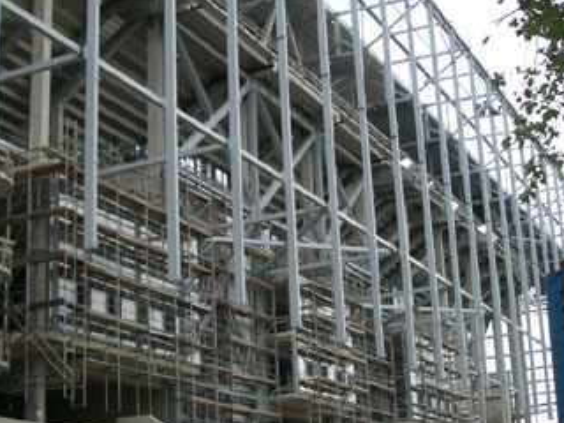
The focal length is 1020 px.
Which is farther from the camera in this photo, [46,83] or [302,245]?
[302,245]

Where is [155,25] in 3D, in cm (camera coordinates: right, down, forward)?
(-441, -650, 3580)

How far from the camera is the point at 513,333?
192 ft

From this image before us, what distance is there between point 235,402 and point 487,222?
2019 cm

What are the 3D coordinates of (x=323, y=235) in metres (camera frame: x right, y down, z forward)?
(1.83, 1.06, 45.17)

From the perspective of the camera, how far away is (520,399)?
5587 centimetres

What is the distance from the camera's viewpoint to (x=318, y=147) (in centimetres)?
4650

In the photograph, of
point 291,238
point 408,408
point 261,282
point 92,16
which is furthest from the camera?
point 408,408

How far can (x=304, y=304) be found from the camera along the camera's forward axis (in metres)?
45.1

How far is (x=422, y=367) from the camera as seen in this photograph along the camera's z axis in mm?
55151

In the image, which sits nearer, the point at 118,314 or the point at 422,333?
the point at 118,314

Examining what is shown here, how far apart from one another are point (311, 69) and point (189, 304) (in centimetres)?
1785

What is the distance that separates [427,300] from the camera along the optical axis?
6196cm

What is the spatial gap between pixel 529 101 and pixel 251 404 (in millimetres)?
25382

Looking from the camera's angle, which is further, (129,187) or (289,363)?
(289,363)

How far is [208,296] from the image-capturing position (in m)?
36.7

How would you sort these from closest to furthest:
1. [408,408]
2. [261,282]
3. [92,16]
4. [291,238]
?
[92,16] < [291,238] < [261,282] < [408,408]

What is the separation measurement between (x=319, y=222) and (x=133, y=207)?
13.5 m

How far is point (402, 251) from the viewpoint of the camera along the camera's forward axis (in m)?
42.2

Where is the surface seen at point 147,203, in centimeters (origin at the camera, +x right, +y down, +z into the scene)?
(-441, -26, 3334)

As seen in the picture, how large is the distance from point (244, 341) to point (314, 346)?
553 cm

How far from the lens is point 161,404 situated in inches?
1323

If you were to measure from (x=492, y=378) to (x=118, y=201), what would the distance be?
47.9 m
